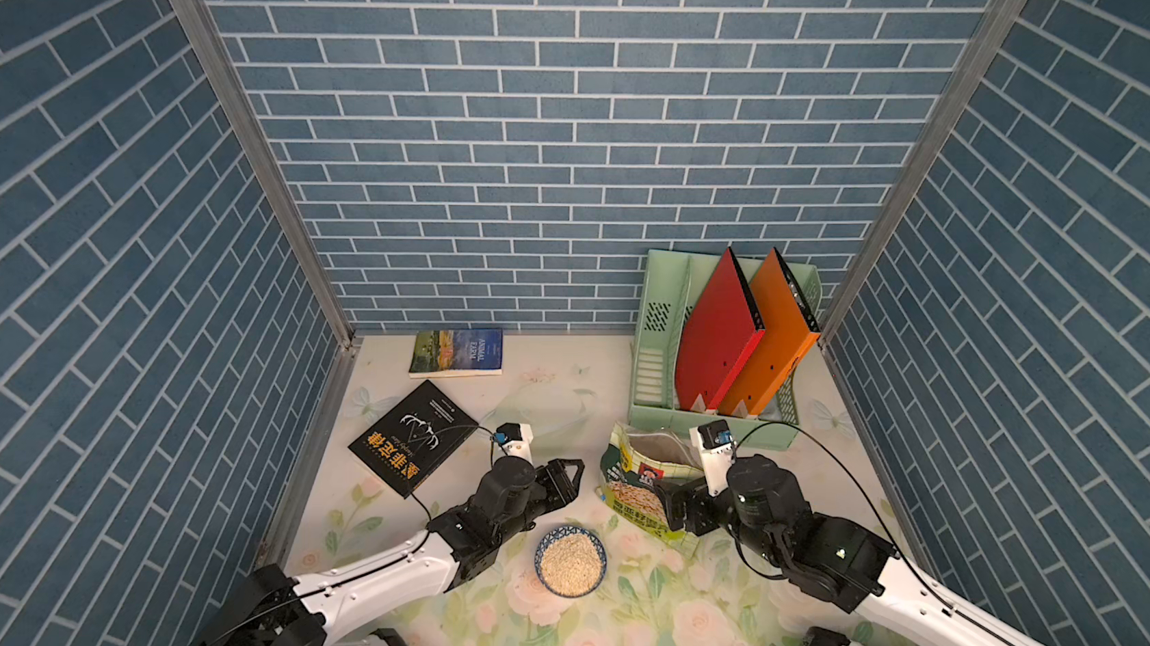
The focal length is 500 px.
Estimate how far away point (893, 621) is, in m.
0.485
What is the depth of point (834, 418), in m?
1.085
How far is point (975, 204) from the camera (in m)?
0.817
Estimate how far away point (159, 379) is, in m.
0.698
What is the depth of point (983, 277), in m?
0.805
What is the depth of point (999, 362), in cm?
76.9
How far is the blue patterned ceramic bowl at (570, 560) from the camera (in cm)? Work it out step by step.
Endpoints: (535, 560), (605, 560)
Real size ≈ 11.7 cm
Apparent size = 605 − 535 = 70 px
Distance = focal length × real size ÷ apparent size = 500 × 11.7 ÷ 70 = 83.6 cm
